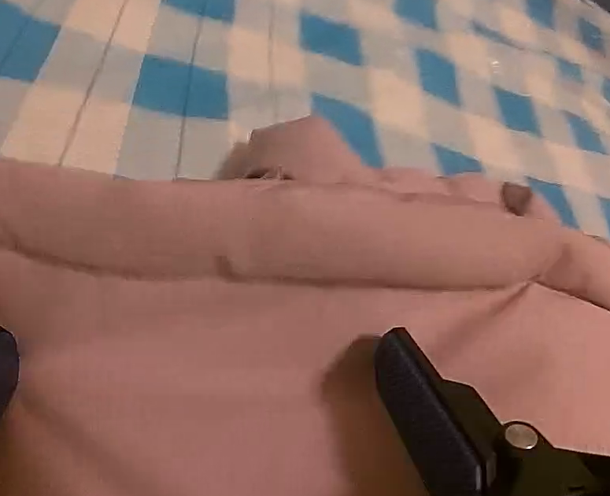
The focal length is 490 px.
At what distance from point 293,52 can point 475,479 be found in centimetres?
34.1

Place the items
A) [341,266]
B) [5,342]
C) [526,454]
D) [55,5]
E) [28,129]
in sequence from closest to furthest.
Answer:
[526,454]
[5,342]
[341,266]
[28,129]
[55,5]

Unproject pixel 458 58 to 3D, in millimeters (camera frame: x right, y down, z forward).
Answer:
(166, -187, 461)

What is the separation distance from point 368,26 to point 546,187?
22.2 cm

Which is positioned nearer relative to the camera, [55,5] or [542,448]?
[542,448]

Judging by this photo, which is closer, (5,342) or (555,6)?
(5,342)

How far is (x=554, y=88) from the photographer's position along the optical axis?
1.693 ft

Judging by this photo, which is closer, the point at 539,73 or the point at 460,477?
the point at 460,477

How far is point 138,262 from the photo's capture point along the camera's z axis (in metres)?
0.127

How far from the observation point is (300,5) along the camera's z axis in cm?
38.7

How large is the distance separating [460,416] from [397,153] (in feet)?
0.929

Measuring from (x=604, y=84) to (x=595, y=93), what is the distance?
0.047m

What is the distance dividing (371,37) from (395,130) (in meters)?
0.108

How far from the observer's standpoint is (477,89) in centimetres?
45.2

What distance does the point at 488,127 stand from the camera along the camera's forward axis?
1.414ft

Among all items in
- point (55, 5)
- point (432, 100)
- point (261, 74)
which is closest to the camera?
point (55, 5)

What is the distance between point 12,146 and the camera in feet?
0.664

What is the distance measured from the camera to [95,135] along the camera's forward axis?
235 millimetres

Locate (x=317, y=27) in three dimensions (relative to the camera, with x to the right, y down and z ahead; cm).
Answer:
(1.7, -18.4, 38.4)

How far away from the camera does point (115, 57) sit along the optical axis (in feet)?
0.887

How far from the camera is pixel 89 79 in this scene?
0.252 meters

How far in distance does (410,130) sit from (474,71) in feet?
0.513

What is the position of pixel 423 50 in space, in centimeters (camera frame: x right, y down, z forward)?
(12.3, -18.5, 43.9)
